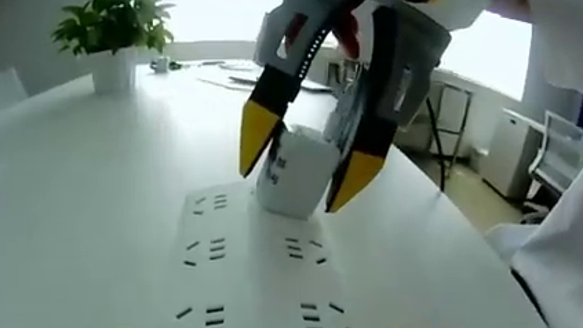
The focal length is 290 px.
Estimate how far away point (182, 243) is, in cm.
15.8
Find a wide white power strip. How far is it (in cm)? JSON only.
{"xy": [252, 317], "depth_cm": 11.2}
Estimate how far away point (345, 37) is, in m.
0.147
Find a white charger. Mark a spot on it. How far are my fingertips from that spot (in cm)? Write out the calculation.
Where the fingertips would meet: pixel (251, 315), depth ≈ 12.4 cm
White charger: pixel (290, 168), depth ≈ 16.5 cm
Ahead = object depth − fingertip depth = 16.5 − 12.4 = 4.1 cm
Right of the fingertips ≈ 2.1 cm
Down from the fingertips ≈ -7.0 cm
Total distance = √(ahead² + right² + down²) = √(4.1² + 2.1² + (-7.0)²) = 8.4 cm
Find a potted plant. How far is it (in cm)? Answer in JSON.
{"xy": [110, 22], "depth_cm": 60.1}
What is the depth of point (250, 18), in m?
1.875
